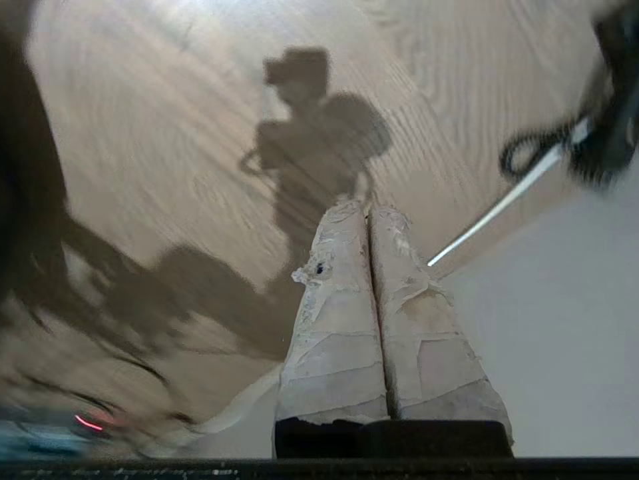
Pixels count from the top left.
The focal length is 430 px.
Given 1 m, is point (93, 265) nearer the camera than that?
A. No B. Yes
B
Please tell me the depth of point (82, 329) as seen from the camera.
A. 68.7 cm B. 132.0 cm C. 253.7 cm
A
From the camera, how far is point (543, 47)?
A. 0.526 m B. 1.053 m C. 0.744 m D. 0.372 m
A
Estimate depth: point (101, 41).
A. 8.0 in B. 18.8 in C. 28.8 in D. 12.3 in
B
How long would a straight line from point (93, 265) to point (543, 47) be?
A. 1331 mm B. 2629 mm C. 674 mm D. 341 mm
C
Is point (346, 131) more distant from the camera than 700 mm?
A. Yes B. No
B
